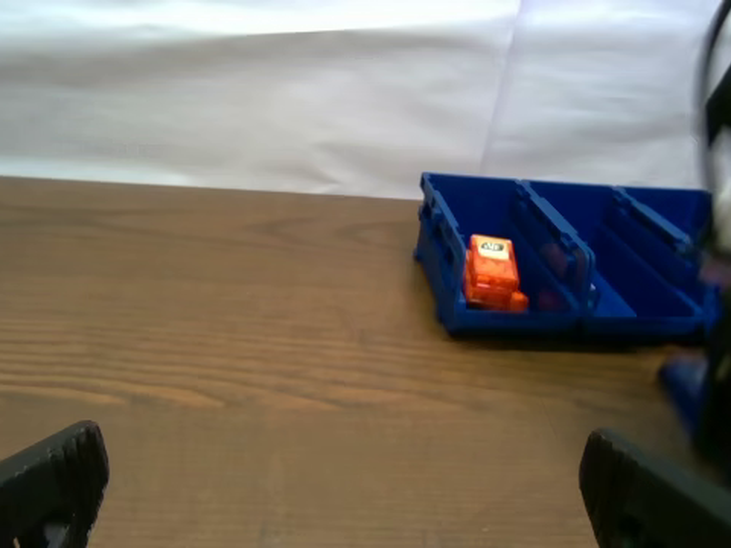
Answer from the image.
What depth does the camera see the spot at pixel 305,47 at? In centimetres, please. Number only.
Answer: 52.6
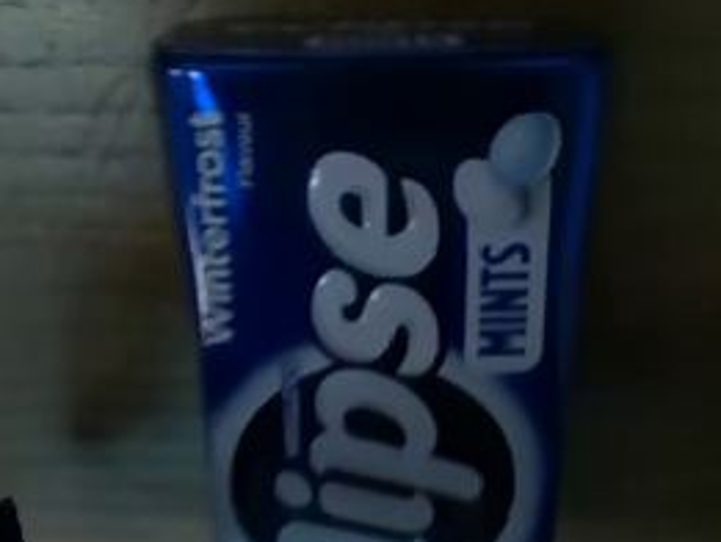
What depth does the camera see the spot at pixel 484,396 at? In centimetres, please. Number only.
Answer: 8.2
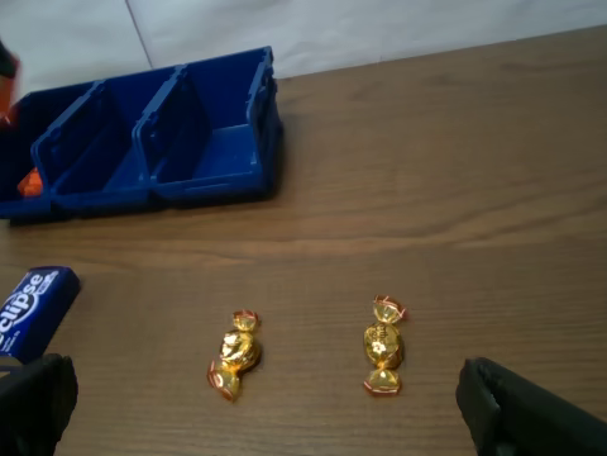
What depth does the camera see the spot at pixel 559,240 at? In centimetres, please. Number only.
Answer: 28.1
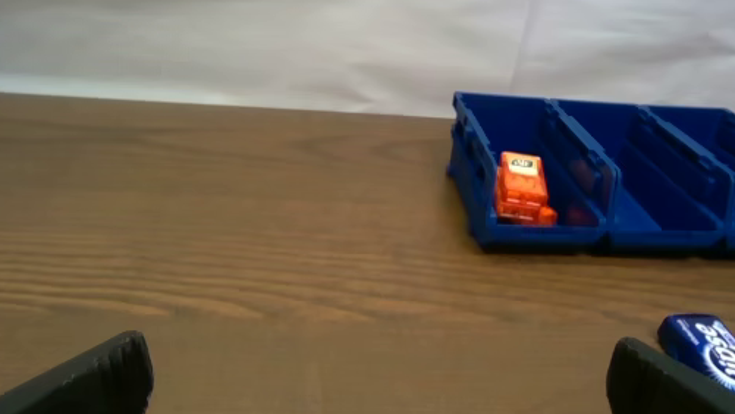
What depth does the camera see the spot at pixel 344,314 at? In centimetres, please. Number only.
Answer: 33.0
